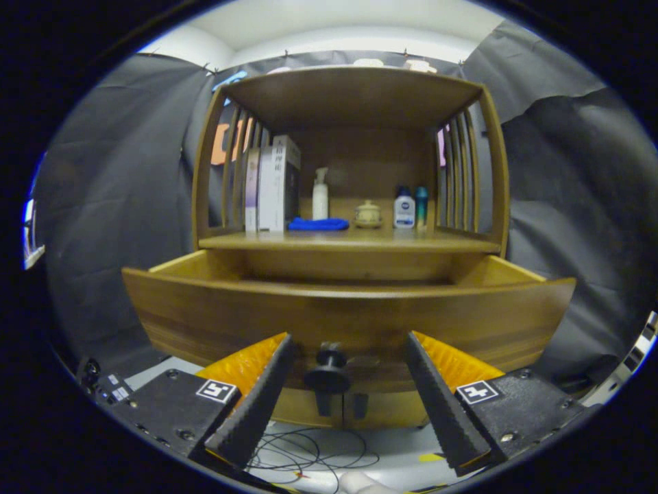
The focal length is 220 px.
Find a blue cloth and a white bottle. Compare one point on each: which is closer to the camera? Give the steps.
Blue cloth: at (331, 224), depth ≈ 52.9 cm
White bottle: at (319, 193), depth ≈ 61.6 cm
Depths: 52.9 < 61.6
Answer: blue cloth
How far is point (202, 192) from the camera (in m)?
0.306
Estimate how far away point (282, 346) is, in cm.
12.0
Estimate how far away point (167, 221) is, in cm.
75.2
